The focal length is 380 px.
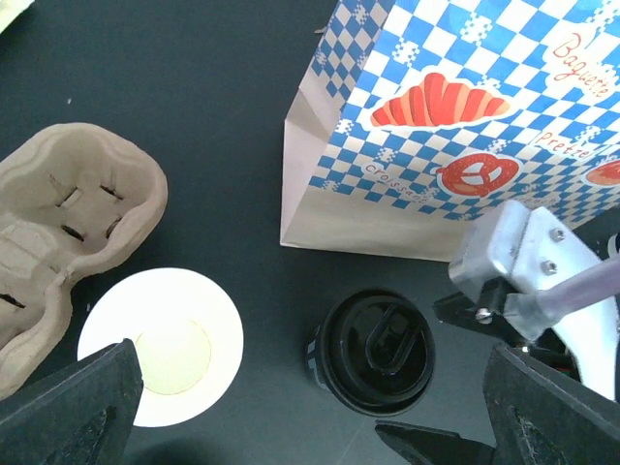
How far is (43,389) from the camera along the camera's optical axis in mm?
67

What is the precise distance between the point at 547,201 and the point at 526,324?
22.7cm

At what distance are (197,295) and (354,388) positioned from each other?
12.1cm

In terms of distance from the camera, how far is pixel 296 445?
1.038ft

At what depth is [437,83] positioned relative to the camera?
201mm

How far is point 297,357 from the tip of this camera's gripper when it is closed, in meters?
0.26

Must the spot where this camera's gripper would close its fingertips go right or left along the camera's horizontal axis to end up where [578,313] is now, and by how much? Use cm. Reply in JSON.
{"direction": "right", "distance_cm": 9.5}

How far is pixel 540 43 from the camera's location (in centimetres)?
17.4

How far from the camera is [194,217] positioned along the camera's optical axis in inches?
14.22

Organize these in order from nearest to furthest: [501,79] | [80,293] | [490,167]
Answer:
[501,79], [490,167], [80,293]

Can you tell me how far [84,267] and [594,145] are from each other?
346mm

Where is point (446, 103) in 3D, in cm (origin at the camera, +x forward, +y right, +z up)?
(21.0, 7.5, 7.3)

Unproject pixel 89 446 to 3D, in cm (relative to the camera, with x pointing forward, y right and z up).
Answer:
(7.9, -4.7, -4.5)

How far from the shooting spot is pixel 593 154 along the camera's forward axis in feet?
0.81

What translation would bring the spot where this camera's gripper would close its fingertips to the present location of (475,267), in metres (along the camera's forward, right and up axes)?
(0.049, 0.062, 0.021)

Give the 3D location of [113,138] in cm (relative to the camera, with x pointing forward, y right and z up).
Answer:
(29.5, -15.4, 7.6)

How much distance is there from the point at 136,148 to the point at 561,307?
29.4cm

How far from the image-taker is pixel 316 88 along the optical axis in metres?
0.34

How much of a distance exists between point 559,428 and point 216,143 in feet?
1.25

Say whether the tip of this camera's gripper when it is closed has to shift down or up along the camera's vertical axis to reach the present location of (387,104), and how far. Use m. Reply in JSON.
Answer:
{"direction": "up", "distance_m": 0.108}

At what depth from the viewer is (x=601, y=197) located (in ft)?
1.04

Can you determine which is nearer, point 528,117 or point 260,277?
point 528,117

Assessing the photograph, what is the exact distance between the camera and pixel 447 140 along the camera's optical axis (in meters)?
0.23

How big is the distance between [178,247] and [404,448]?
0.817 ft

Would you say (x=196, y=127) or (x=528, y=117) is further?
(x=196, y=127)

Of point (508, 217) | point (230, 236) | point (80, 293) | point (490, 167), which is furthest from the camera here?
point (230, 236)
